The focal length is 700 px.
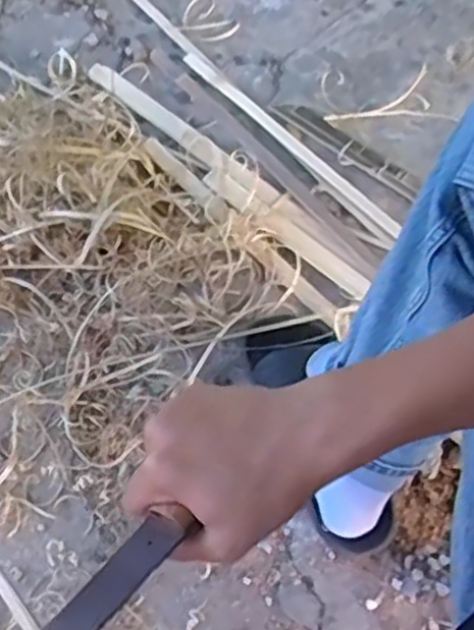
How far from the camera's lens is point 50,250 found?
0.89m

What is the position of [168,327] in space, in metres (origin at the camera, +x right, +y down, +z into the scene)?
(-0.086, 0.016, 0.857)

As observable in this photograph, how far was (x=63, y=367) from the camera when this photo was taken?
855mm

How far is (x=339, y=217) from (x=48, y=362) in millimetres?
419

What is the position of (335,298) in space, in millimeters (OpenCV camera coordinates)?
(116, -19, 896)

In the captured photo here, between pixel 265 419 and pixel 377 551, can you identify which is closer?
pixel 265 419

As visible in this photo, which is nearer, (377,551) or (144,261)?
(377,551)

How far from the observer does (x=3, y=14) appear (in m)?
1.12

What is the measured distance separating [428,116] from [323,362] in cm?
47.8

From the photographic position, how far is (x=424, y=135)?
40.08 inches

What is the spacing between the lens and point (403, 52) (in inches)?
43.07

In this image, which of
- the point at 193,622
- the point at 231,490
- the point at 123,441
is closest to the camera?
the point at 231,490

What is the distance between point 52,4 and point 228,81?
13.21 inches

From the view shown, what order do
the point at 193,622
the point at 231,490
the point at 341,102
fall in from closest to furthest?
the point at 231,490, the point at 193,622, the point at 341,102

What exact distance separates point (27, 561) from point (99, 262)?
0.38 m

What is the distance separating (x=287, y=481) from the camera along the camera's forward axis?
361 mm

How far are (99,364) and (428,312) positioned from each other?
43.4 cm

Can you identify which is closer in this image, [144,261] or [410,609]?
[410,609]

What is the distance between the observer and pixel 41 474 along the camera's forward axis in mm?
804

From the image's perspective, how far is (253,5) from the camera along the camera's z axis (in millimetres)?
1161

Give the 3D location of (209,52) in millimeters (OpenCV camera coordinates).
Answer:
(-48, -403, 1108)

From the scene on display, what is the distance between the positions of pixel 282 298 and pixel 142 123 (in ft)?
1.12

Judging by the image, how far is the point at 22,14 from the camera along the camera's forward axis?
1123 millimetres
